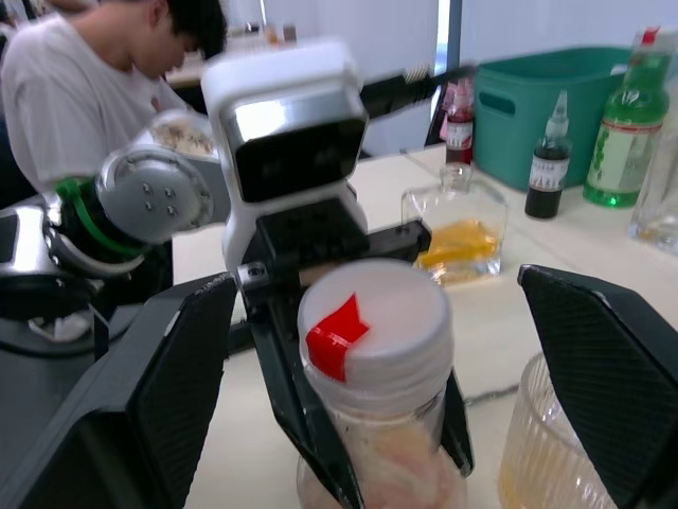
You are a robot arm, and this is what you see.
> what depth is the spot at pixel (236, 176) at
4.9 inches
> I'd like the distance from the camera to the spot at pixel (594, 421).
3.0 inches
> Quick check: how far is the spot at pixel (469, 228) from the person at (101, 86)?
32.1 inches
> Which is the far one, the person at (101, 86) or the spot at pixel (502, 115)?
The person at (101, 86)
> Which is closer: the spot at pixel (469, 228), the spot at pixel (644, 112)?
The spot at pixel (469, 228)
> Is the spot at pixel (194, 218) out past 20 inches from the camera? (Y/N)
N
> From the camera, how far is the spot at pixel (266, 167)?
4.9 inches
